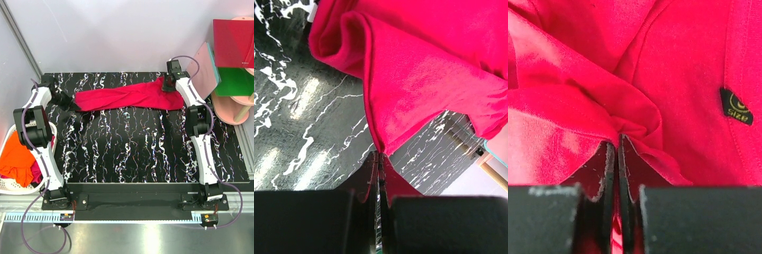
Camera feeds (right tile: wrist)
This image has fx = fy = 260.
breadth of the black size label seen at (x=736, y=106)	0.4 in.
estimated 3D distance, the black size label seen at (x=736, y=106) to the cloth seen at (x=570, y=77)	3.5 in.
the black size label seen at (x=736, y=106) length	0.9 in.
